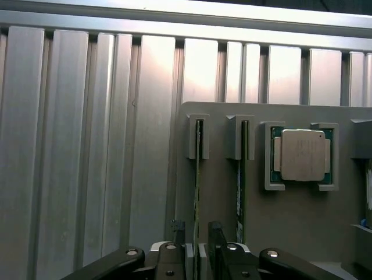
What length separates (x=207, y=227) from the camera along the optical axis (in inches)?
7.81

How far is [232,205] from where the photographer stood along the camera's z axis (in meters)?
0.20

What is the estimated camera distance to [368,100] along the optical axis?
217mm

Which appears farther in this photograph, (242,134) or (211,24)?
(211,24)

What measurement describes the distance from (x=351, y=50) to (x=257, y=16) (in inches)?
3.86

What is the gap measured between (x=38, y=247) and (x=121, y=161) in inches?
4.11

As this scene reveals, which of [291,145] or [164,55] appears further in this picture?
[164,55]

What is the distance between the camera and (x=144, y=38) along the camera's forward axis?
8.28 inches

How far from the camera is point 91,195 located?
20.3 cm

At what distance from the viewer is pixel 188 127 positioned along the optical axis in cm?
18.8

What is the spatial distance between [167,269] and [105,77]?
0.576 feet

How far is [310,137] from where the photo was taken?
19.1 centimetres

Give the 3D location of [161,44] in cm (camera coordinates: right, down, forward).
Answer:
(-2.2, -9.0, 21.1)

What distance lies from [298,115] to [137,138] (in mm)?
147

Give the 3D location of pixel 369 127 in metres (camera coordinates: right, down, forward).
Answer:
(0.156, -0.013, 0.192)

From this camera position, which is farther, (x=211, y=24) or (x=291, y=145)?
(x=211, y=24)

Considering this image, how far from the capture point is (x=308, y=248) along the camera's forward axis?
0.665 ft
